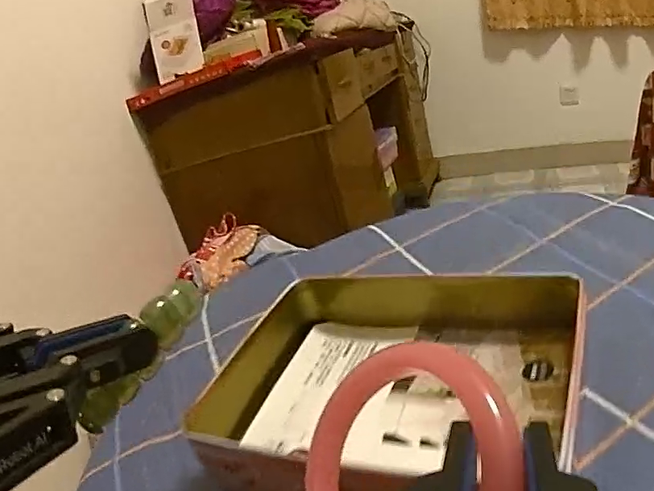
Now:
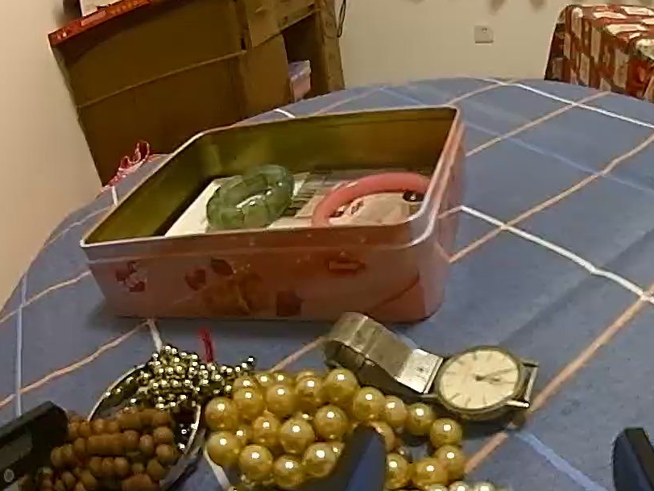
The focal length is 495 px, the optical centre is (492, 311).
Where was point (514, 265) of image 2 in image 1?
[642, 475]
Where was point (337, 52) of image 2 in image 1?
[423, 116]
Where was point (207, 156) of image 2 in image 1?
[304, 301]
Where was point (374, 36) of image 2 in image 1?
[459, 99]
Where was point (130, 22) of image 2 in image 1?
[210, 92]
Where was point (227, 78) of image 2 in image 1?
[314, 152]
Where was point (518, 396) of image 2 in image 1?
out of view
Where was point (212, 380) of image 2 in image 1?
out of view
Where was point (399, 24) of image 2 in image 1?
[484, 87]
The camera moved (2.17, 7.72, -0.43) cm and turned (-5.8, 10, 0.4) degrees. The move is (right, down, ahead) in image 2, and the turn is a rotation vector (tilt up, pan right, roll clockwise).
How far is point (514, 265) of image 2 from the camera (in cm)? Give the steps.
In image 1: (642, 475)
Lens distortion: too large to triangulate
Depth by eye ≈ 23.9 cm
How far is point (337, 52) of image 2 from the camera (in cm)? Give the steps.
In image 1: (423, 116)
Lens distortion: too large to triangulate
Depth by eye ≈ 193.3 cm
